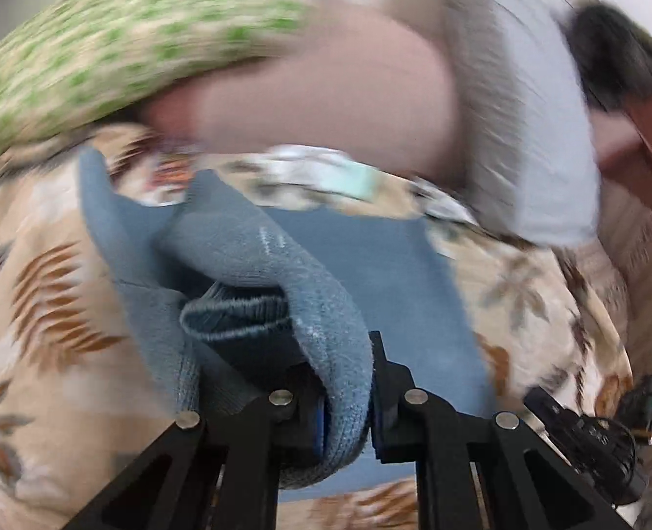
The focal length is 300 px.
Depth estimate for the spot at pixel 400,135, please. Give it in mm. A rough figure will do. Say it as you would aloud.

four hundred ten millimetres

Quick one: depth of the spot at pixel 406,309, in mm? A rough figure will do. Say it as you would aloud.

three hundred seven millimetres

Along the viewing direction, how far away is the spot at pixel 405,498, in mm? A rough figure will do. Say it as you would aloud.

two hundred fifteen millimetres

In this photo, does the spot at pixel 402,133 lie less than 700 millimetres from the point the shot was taken from? (Y/N)

Y

Using depth, how far is the spot at pixel 405,498 from the spot at pixel 241,154, in mm? A rough figure will do. Say it as you would aloud.

four hundred forty-four millimetres

how far away is the spot at pixel 450,88 from the camera in this shot
Give it in mm. A rough figure will do. Say it as you would aloud.

three hundred eighty millimetres

How far is the spot at pixel 481,140 located from the spot at pixel 402,133, in mm? A rough figure will do. Say it as you would aloud.

one hundred twenty-nine millimetres

